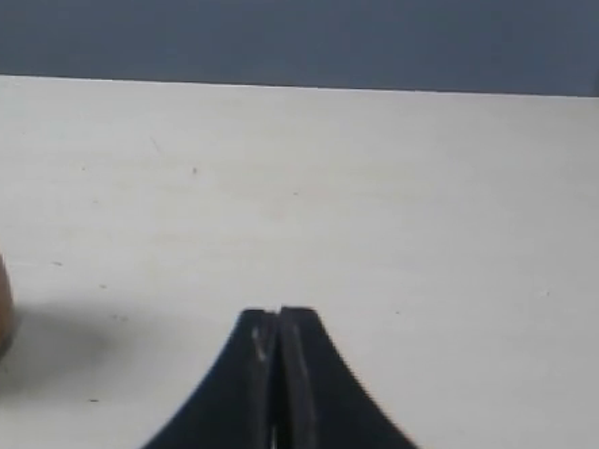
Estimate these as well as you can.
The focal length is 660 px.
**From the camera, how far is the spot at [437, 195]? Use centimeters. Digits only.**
51.7

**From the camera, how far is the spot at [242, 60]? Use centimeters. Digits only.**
92.0

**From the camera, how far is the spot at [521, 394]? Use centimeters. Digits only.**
35.9

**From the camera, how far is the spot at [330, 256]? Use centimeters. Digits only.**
44.8

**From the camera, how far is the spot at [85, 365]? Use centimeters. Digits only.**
36.2

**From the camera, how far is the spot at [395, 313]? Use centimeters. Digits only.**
40.6

